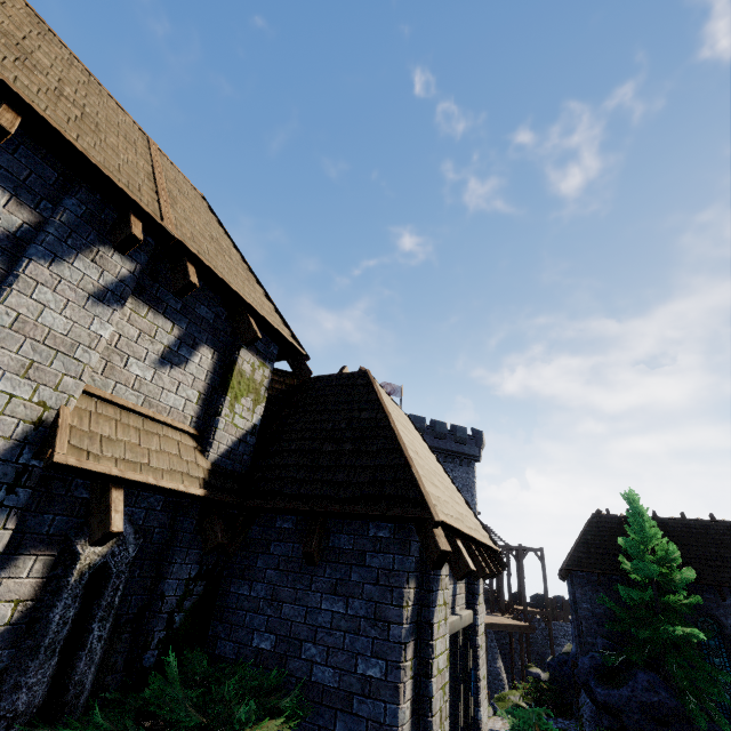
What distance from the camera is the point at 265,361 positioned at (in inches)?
271

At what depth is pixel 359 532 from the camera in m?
5.13

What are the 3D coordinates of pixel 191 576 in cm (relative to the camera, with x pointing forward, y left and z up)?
(498, 237, -287)

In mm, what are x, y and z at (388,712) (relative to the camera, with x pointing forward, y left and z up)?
(4082, -262, -3872)

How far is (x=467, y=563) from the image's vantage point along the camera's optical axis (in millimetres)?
5238

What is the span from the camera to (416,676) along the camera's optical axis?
4582 millimetres

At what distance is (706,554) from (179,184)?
27656mm

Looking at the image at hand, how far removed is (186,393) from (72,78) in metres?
4.79

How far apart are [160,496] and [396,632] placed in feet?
11.5

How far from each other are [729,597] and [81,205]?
92.0 ft

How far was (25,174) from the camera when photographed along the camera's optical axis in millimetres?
3805

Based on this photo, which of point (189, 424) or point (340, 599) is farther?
point (189, 424)

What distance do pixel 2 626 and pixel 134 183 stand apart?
5037 millimetres

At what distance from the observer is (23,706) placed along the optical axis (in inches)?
132

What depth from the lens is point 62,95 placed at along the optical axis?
14.5ft

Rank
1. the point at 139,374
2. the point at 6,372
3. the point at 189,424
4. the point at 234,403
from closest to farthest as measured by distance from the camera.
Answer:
the point at 6,372 → the point at 139,374 → the point at 189,424 → the point at 234,403

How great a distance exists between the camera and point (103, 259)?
4332 millimetres

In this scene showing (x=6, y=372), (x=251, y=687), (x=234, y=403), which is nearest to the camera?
(x=6, y=372)

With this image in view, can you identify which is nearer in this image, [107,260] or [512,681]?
[107,260]

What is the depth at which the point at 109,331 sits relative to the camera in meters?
4.32

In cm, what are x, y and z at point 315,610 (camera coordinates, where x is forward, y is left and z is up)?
(488, 66, -327)

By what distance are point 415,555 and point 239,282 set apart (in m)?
5.24

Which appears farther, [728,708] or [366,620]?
[728,708]
